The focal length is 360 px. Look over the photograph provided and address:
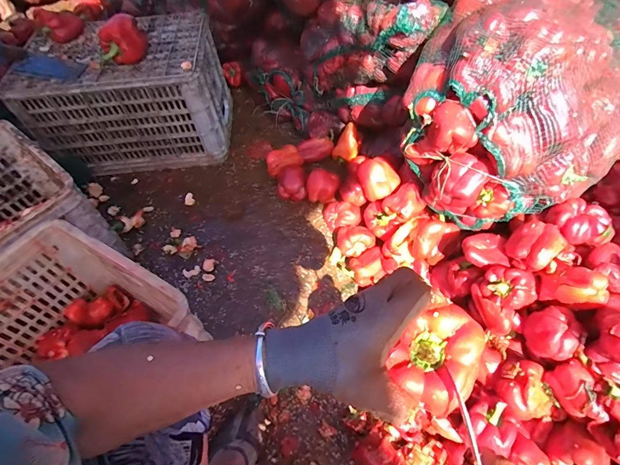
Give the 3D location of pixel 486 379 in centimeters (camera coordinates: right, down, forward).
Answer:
(31.7, 26.4, 63.8)

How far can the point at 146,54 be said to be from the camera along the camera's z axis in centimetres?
97.2

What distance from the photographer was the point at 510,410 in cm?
57.1

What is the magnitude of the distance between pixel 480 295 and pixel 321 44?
27.89 inches

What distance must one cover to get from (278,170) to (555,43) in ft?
2.22

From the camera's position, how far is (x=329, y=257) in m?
0.91

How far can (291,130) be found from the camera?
1238mm

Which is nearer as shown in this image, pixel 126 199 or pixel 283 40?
pixel 126 199

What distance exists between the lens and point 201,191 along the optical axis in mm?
1075

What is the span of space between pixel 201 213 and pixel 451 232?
2.186 feet

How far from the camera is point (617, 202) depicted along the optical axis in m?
0.83

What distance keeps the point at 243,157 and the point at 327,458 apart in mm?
852

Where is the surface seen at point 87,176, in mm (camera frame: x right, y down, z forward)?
(-679, -169, 1110)

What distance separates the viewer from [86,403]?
0.26m

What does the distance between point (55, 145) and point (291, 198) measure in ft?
2.25

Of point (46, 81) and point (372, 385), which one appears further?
point (46, 81)

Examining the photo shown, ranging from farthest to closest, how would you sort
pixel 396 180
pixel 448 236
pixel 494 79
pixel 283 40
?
1. pixel 283 40
2. pixel 396 180
3. pixel 448 236
4. pixel 494 79

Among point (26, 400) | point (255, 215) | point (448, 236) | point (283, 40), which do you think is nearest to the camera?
point (26, 400)

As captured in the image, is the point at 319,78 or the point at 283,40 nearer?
the point at 319,78

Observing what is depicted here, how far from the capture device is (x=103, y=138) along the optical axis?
40.83 inches

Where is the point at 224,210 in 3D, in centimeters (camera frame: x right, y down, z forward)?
(-24.1, -6.2, 102.7)

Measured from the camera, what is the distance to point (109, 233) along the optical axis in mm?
848

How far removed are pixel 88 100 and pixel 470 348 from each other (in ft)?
3.41
